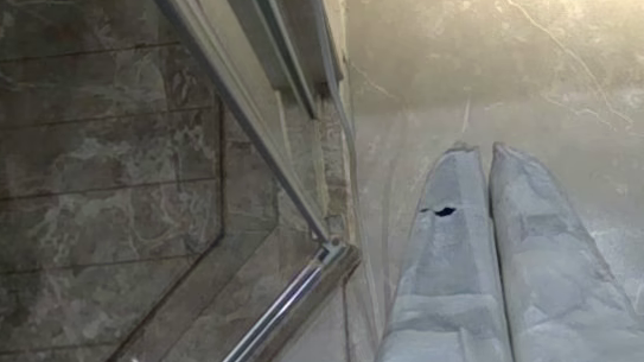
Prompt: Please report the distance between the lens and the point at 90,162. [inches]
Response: 31.6 in.

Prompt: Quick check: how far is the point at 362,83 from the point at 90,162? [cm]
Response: Estimated: 28.2 cm.

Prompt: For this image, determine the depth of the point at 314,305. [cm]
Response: 74.6 cm or so.

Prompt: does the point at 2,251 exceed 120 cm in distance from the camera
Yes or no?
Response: no

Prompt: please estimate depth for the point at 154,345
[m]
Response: Around 0.735 m.

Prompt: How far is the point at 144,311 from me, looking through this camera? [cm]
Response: It's about 74.7 cm away.

